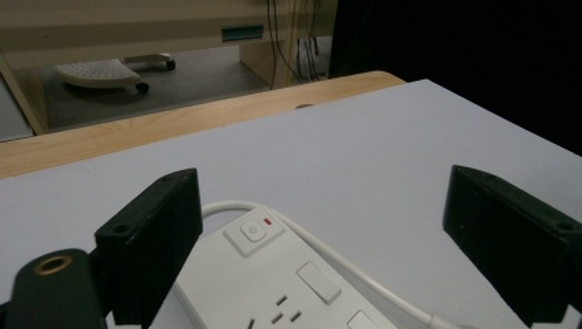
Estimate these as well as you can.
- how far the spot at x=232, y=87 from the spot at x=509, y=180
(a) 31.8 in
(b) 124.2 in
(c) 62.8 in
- c
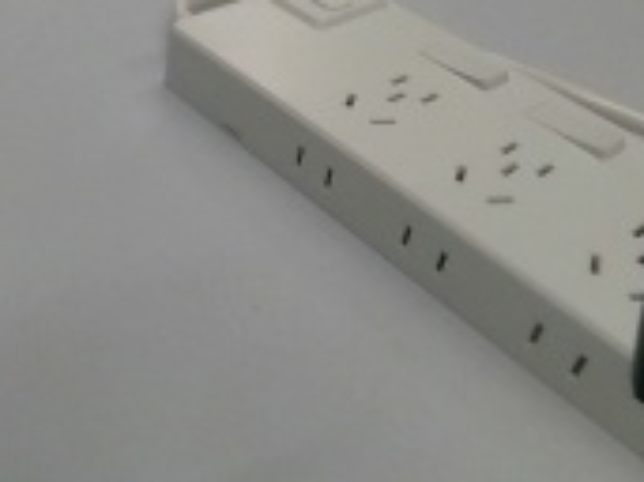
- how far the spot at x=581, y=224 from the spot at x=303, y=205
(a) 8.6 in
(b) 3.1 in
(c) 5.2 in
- b
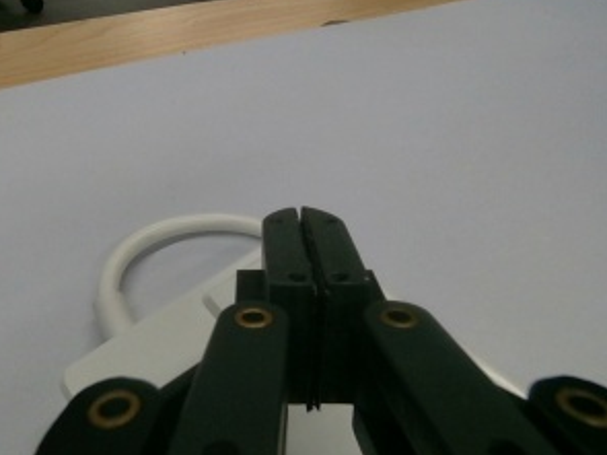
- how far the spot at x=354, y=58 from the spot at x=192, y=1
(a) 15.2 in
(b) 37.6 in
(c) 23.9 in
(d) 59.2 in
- d
